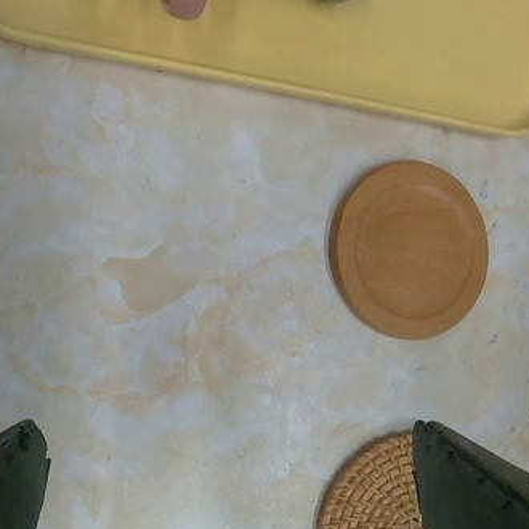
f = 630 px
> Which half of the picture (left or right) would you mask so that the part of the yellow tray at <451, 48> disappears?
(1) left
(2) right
2
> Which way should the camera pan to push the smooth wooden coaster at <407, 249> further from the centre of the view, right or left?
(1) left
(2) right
1
